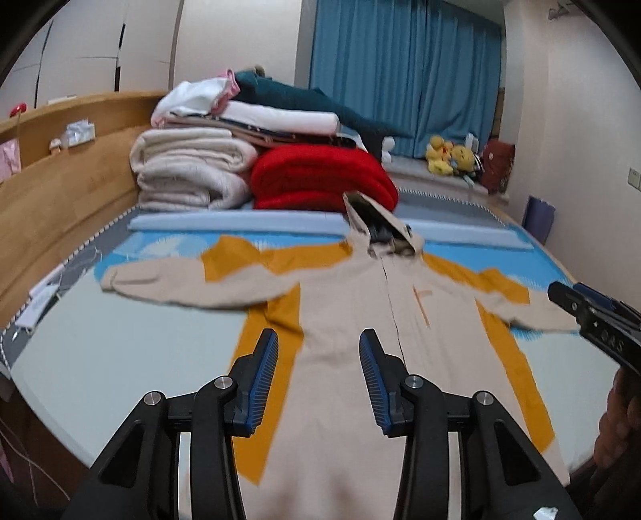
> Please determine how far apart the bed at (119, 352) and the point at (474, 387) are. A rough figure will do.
689 millimetres.
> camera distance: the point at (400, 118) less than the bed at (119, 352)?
No.
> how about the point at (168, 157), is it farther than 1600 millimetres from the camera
No.
